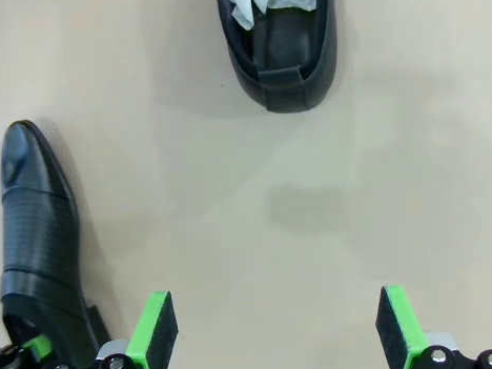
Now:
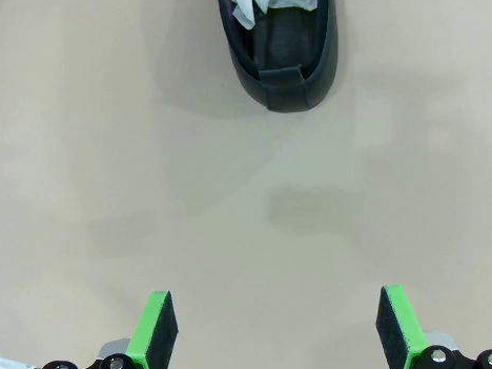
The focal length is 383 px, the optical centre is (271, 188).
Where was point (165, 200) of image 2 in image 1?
[164, 200]
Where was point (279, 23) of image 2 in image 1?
[278, 24]
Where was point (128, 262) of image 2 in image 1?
[128, 262]
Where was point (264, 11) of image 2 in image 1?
[263, 11]
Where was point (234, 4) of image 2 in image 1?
[234, 5]
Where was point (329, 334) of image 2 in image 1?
[329, 335]
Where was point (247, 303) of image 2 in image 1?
[247, 303]
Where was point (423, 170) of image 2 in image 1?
[422, 171]
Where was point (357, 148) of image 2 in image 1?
[357, 149]
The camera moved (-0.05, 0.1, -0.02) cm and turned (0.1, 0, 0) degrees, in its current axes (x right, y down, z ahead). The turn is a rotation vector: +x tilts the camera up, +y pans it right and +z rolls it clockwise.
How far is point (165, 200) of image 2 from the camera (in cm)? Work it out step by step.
Same point in image 1: (164, 200)
Lens distortion: small
Corrected for the turn = (164, 200) rotated by (-0.1, 0, 0) degrees = (164, 201)
Shift in x = 164 - 165 = -1 px, too small to triangulate
Estimated depth ≈ 33.6 cm
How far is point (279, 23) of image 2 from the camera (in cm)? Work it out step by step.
Same point in image 1: (278, 24)
Lens distortion: too large to triangulate
Estimated depth ≈ 26.3 cm
